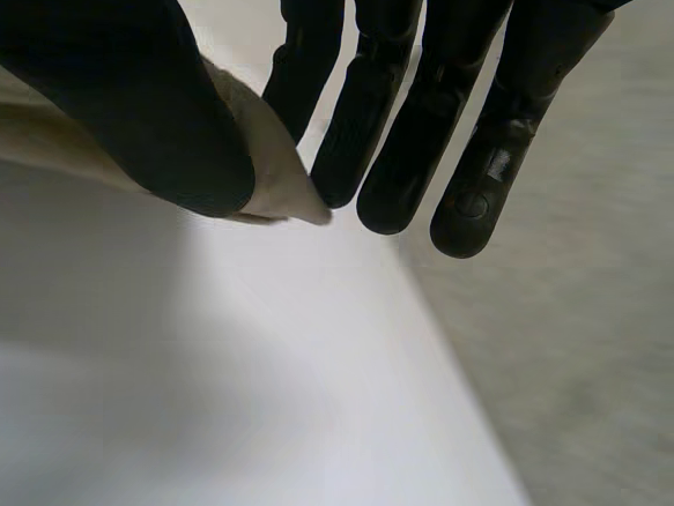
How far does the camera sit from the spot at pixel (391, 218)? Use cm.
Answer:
13.2
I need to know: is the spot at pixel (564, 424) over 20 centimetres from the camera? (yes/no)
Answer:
Yes.
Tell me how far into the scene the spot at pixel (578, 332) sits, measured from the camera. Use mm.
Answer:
534
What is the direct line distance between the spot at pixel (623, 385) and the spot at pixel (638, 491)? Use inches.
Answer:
3.9
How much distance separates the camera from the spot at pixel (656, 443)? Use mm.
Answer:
461
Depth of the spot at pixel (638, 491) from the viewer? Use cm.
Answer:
45.7
